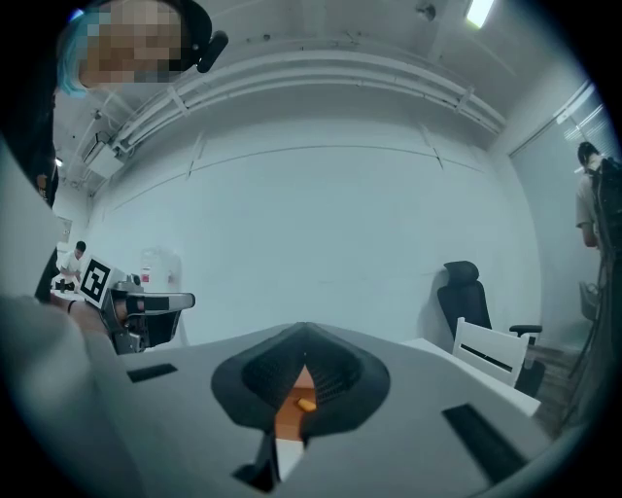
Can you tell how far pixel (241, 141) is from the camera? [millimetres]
Roughly 1202 mm
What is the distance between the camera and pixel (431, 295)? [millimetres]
Roughly 853 mm
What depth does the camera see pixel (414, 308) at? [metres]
Roughly 0.847 m
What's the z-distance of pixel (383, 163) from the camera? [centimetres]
Roughly 105.6 cm
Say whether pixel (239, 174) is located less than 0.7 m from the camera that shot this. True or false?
False
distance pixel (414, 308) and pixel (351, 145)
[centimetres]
Roughly 139.7 cm
